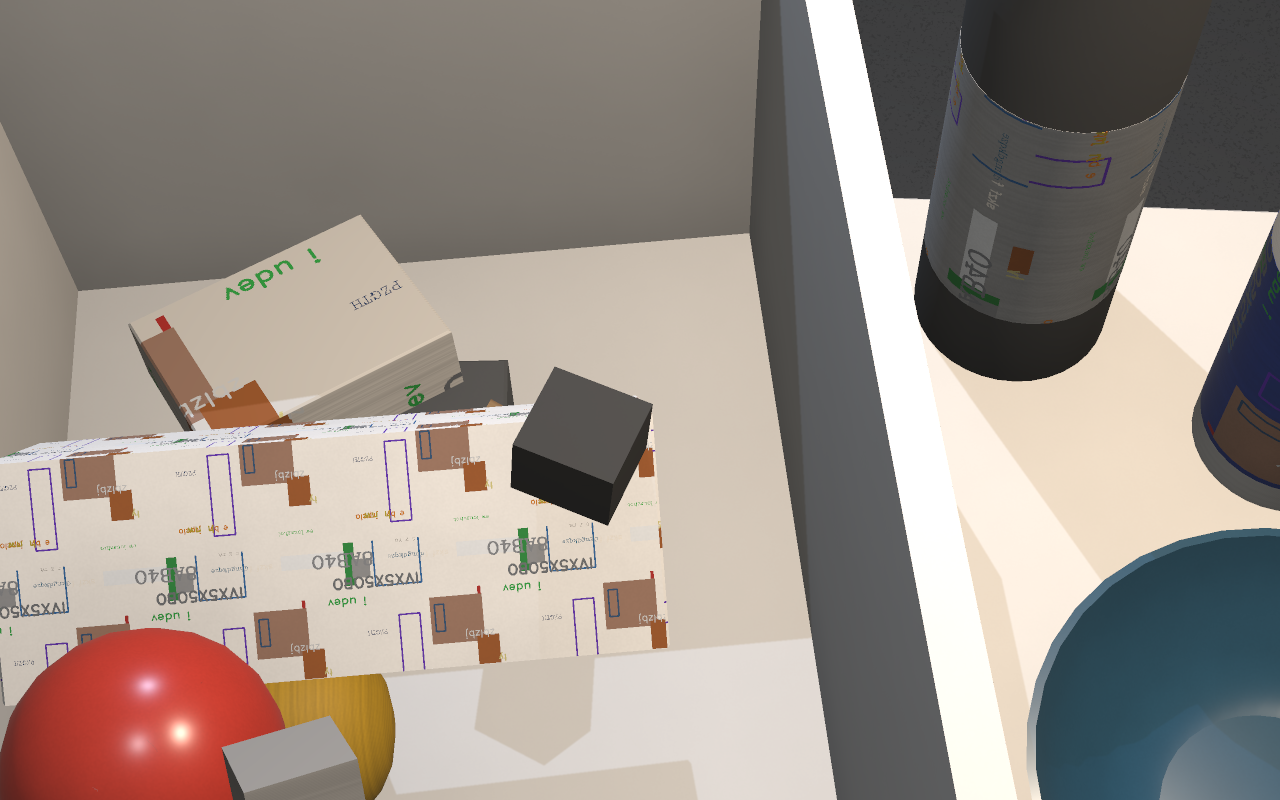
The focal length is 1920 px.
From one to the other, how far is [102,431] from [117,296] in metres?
0.064

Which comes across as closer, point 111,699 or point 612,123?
point 111,699

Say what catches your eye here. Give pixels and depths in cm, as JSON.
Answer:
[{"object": "box", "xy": [321, 549], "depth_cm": 55.9}]

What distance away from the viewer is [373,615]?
0.561 metres

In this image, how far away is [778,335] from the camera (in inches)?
28.00

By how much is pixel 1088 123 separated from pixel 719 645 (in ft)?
0.732

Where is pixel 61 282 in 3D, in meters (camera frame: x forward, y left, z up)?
(0.752, 0.226, 0.046)

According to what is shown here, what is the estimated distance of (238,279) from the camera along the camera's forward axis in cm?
69.0

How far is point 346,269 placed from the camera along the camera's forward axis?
27.11 inches

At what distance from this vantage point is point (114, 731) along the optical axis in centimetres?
48.7

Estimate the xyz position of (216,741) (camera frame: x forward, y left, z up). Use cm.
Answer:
(49.5, 10.9, -8.8)

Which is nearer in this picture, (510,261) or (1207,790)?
(1207,790)

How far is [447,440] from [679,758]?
171 millimetres

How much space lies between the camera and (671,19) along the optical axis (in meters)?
0.675

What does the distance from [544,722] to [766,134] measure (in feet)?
0.735

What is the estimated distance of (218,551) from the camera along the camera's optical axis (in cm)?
55.7

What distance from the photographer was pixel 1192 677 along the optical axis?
673 mm

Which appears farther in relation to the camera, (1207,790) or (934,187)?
(934,187)
